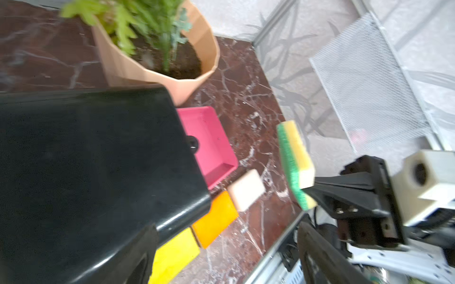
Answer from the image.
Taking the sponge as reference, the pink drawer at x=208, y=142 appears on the left side in the photo.
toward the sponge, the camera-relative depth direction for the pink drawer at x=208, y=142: closer
